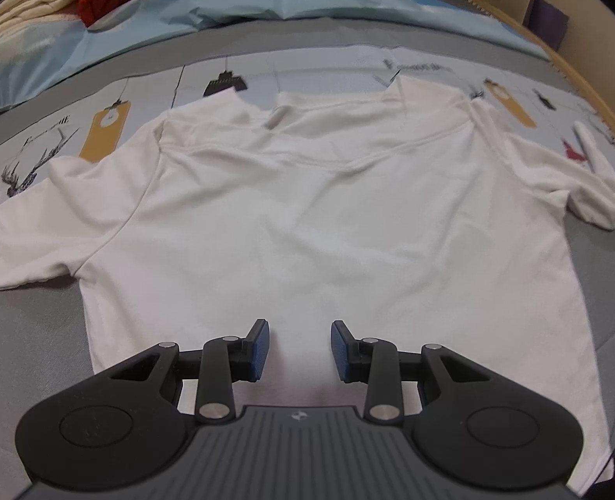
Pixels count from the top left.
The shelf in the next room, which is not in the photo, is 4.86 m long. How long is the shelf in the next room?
The shelf in the next room is 4.86 m long.

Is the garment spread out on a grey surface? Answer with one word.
Yes

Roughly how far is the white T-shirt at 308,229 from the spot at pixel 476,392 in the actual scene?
Measured in 3D, the distance from the white T-shirt at 308,229 to the spot at pixel 476,392 is 17.4 centimetres.

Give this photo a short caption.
Gripper over a spread-out white shirt

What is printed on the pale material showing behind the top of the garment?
It has drawings on it, including tan shapes, dark hanging shapes and antler-like lines.

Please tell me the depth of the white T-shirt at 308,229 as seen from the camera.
The white T-shirt at 308,229 appears at a camera distance of 22.0 centimetres.

